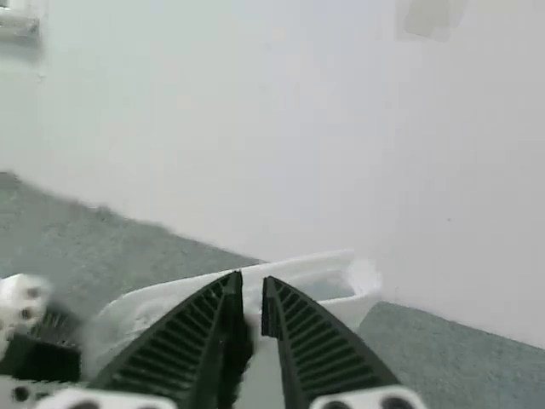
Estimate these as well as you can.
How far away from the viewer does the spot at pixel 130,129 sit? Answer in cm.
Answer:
Approximately 59.0 centimetres
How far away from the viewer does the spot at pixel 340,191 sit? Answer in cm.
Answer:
Approximately 52.3 centimetres
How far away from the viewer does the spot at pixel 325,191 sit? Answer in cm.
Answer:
Approximately 52.9 centimetres
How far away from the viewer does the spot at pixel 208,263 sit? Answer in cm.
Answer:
Approximately 54.1 centimetres
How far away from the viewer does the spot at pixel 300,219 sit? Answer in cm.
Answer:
Approximately 55.4 centimetres
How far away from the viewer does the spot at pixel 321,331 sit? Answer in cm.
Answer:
Approximately 10.0 centimetres
